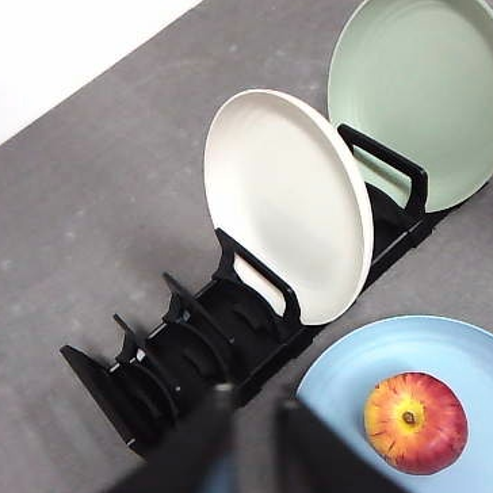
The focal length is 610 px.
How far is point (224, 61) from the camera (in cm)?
80.7
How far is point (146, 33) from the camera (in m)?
0.866
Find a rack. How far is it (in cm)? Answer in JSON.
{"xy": [220, 333], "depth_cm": 53.8}
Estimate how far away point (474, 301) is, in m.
0.534
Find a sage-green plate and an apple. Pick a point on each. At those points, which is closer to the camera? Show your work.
Sage-green plate: at (424, 73), depth ~ 54.7 cm
Apple: at (415, 416), depth ~ 42.0 cm
Depths: 42.0 < 54.7
Closer to the camera: apple
